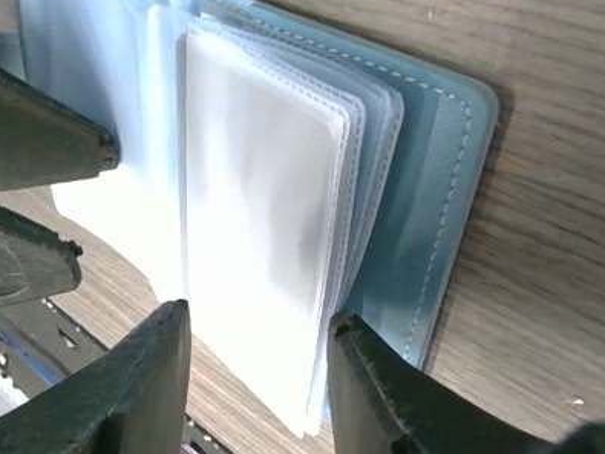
(1) camera to the spot at pixel (362, 367) distance pls
Reply in plain English.
Solution: 0.105 m, roughly.
(2) Quick one: depth of the spot at pixel (161, 445)? Reply in plain English.
Solution: Depth: 0.110 m.
(3) Which sits further from the lens, the spot at pixel (539, 365) or the spot at pixel (262, 419)? Reply in plain English.
Solution: The spot at pixel (262, 419) is the more distant one.
(4) Depth to the spot at pixel (467, 433), please. Reply in plain English.
Solution: I'd estimate 0.077 m.
